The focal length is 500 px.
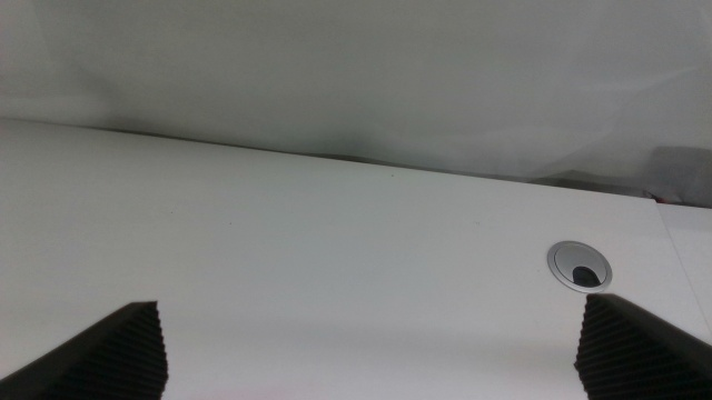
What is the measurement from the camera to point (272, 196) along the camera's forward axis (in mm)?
476

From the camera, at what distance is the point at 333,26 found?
1.394 feet

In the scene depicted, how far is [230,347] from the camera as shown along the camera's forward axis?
0.368 metres

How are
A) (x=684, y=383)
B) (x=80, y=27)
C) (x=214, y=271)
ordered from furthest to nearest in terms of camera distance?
(x=80, y=27) > (x=214, y=271) > (x=684, y=383)

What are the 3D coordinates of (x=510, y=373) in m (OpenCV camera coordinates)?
(0.118, 0.125, 0.367)

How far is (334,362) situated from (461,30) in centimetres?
28.6

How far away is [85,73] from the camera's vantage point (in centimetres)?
47.9

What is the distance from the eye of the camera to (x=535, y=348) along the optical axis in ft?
1.254

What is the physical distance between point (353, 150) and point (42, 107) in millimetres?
319

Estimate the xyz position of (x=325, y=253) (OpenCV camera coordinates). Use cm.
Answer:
(-2.0, 4.4, 43.1)

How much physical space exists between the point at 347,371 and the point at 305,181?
199 mm

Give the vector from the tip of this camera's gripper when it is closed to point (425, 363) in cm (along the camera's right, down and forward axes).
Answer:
(4.9, 8.6, 24.8)

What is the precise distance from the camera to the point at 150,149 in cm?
50.6

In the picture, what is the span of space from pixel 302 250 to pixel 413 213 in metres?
0.112

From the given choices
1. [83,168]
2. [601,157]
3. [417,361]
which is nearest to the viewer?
[417,361]

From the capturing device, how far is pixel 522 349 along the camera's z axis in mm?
381

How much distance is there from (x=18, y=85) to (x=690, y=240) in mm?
673

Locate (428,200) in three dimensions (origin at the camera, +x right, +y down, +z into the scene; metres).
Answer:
(0.078, -0.002, 0.483)

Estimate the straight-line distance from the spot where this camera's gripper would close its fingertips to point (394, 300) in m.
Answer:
0.288

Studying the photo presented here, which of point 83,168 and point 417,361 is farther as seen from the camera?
point 83,168

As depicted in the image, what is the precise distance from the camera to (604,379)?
108mm

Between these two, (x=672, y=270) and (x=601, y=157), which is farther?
(x=601, y=157)

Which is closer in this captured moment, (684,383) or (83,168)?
(684,383)

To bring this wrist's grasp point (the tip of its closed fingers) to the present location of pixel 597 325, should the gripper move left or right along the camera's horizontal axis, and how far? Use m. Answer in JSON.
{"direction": "right", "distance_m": 0.047}

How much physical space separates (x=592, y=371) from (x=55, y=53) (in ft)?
1.660

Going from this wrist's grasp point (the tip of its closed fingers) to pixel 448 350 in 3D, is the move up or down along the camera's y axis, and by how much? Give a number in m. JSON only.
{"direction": "down", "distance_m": 0.078}

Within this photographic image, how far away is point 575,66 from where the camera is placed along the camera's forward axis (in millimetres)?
448
